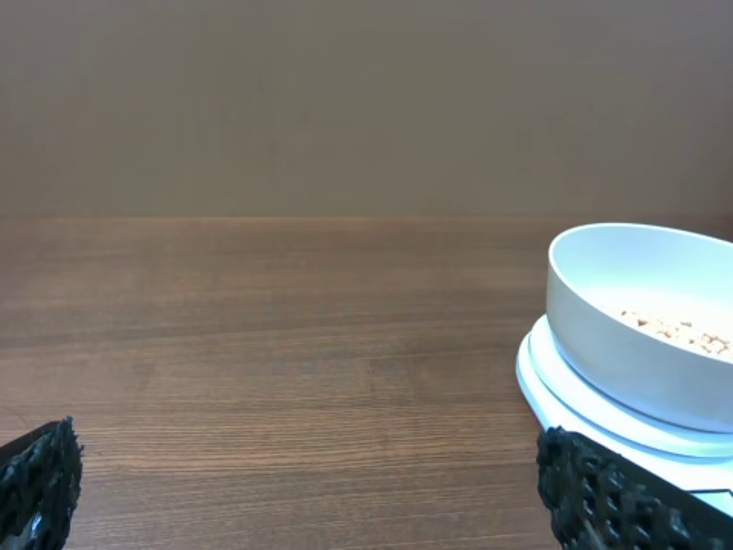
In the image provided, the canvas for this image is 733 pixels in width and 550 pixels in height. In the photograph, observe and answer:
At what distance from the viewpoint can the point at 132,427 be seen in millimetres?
306

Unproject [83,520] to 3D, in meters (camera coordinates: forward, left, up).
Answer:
(0.248, 0.150, -0.130)

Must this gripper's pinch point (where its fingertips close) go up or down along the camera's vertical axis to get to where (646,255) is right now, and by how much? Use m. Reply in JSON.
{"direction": "up", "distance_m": 0.048}

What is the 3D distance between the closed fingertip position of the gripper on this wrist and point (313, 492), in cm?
20.6

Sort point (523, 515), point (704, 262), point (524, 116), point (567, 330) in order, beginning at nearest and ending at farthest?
point (523, 515)
point (567, 330)
point (704, 262)
point (524, 116)

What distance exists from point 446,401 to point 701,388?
0.487 ft

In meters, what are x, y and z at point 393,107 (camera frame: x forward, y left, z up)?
(0.571, -0.029, 0.191)

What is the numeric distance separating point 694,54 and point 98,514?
0.730 meters

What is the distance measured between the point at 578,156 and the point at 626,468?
62.7cm

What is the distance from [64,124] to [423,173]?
41.7 centimetres

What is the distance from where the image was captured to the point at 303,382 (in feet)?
1.168

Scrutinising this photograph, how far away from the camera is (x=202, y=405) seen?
0.327 m

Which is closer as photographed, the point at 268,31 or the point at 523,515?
the point at 523,515

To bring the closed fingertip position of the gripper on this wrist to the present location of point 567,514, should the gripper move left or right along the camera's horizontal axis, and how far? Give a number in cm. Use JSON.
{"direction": "right", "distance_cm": 4.7}

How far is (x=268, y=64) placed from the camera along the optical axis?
1.726 feet

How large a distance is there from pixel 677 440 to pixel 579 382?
0.056 metres

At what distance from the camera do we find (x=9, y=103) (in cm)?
49.9

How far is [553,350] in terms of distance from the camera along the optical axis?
0.337 m

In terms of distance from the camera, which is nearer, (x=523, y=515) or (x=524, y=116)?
(x=523, y=515)

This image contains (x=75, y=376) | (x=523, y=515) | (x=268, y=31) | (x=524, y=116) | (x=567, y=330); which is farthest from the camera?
(x=524, y=116)

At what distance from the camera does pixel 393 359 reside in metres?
0.388

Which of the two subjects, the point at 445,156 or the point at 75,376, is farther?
the point at 445,156

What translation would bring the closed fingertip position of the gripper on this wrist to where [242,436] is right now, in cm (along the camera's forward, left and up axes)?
(21.4, 7.0, -6.9)

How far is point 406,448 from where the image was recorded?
1.030 ft

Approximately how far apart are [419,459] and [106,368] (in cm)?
23.2

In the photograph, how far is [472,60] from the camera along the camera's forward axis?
56.0 centimetres

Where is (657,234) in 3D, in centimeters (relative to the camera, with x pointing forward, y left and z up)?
(38.3, -21.3, 3.0)
